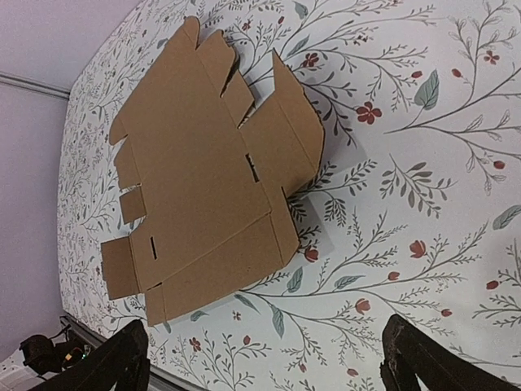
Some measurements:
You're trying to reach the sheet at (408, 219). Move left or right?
To reach the sheet at (408, 219), the hand has to go right.
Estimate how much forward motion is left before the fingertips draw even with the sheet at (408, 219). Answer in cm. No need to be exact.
The approach-axis offset between the TCP and the sheet at (408, 219) is 8cm.
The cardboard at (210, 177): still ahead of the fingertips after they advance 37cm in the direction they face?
no
